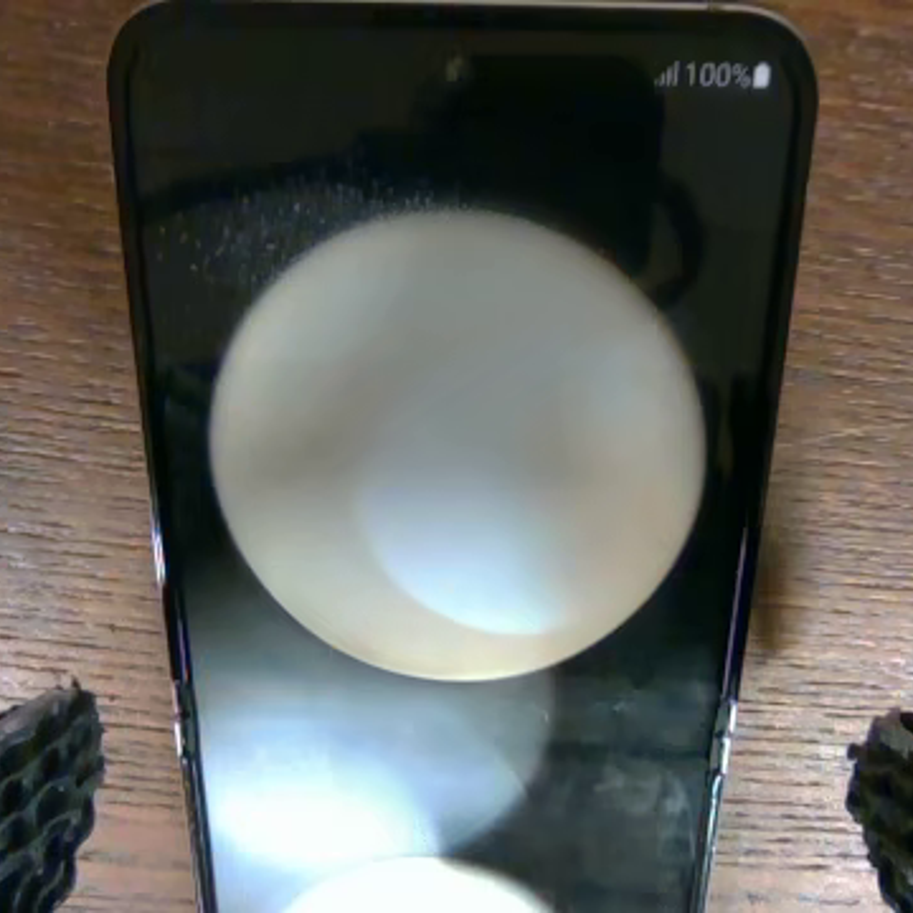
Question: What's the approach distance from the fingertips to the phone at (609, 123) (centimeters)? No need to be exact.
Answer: 2 centimeters

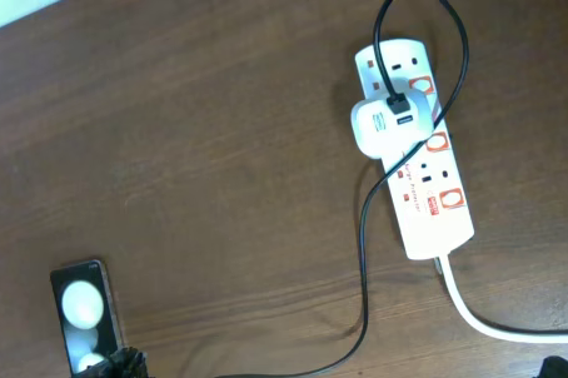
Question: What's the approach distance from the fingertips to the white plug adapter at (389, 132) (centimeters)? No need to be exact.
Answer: 28 centimeters

